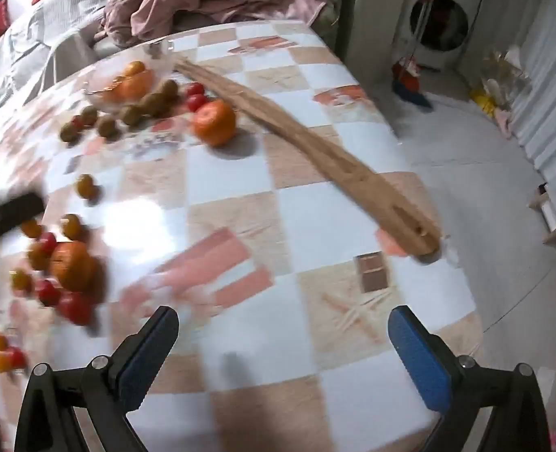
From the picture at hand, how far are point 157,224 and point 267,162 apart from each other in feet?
0.32

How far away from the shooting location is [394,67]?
3.642 ft

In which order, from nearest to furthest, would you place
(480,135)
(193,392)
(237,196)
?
(193,392) → (237,196) → (480,135)

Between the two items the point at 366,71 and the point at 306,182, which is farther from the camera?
the point at 366,71

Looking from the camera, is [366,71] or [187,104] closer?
[187,104]

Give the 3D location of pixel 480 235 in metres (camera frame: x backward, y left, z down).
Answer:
(-0.803, -0.855, 0.027)

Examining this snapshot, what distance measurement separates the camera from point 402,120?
3.595ft

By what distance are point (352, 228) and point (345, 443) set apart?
0.469 feet

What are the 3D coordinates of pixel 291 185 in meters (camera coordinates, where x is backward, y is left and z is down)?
(-0.185, -0.010, -0.030)

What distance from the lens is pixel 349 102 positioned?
234 millimetres

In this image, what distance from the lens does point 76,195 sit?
0.607 ft

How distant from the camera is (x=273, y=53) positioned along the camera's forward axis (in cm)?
29.1

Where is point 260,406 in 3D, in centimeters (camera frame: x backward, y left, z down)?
(-11.6, 1.0, 10.3)

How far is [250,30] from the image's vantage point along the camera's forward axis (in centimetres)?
34.0

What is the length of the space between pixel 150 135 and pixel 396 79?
4.665ft

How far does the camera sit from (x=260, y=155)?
199mm

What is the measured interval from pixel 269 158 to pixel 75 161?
0.22 meters

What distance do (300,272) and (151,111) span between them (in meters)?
0.22

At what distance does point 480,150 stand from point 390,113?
1.985 ft

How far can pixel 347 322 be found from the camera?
0.454ft

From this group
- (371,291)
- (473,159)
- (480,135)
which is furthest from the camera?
(480,135)

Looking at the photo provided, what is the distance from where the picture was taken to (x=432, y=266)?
152 mm

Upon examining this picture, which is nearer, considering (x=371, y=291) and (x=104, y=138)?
(x=371, y=291)
